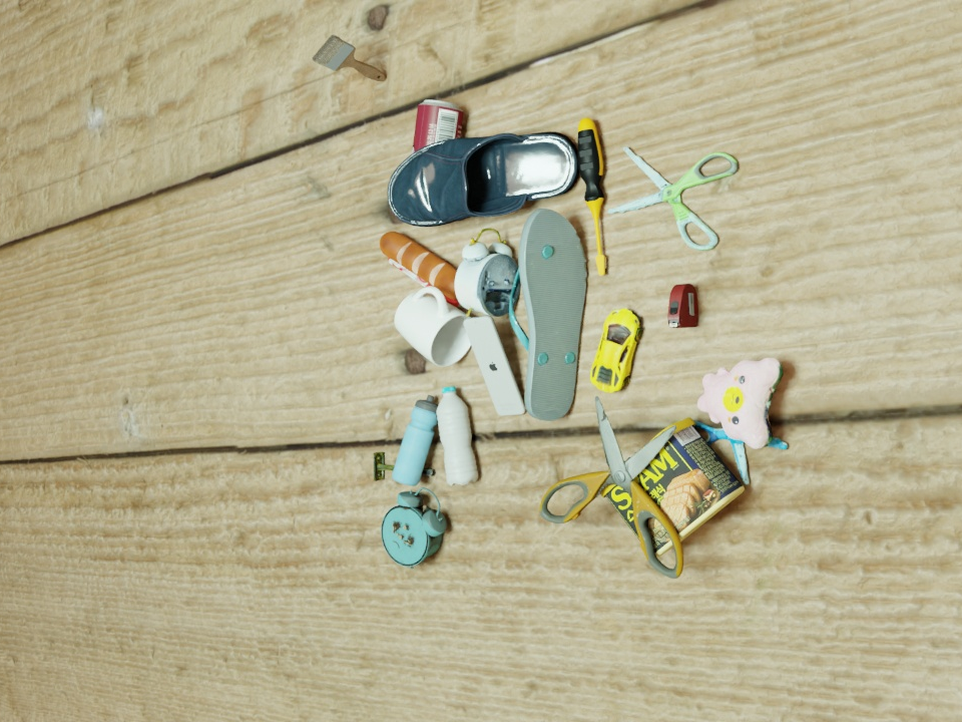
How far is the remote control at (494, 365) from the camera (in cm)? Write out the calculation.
Edge pixels: (475, 316), (513, 415)
Real size across the line of sight ≈ 14.1 cm
Apparent size = √((513 − 475)² + (415 − 316)²) = 106 px
Focal length ≈ 920 px
Distance = focal length × real size / apparent size = 920 × 14.1 / 106 = 122.4 cm
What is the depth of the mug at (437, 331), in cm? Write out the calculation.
Edge pixels: (403, 299), (465, 355)
Real size across the line of sight ≈ 11.4 cm
Apparent size = √((465 − 403)² + (355 − 299)²) = 84 px
Distance = focal length × real size / apparent size = 920 × 11.4 / 84 = 124.9 cm
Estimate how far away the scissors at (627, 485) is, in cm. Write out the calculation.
Edge pixels: (541, 501), (683, 567)
Real size across the line of sight ≈ 18.3 cm
Apparent size = √((683 − 541)² + (567 − 501)²) = 157 px
Distance = focal length × real size / apparent size = 920 × 18.3 / 157 = 107.2 cm
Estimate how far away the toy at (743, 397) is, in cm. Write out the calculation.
Edge pixels: (751, 360), (751, 448)
Real size across the line of sight ≈ 9.9 cm
Apparent size = 448 − 360 = 88 px
Distance = focal length × real size / apparent size = 920 × 9.9 / 88 = 103.5 cm
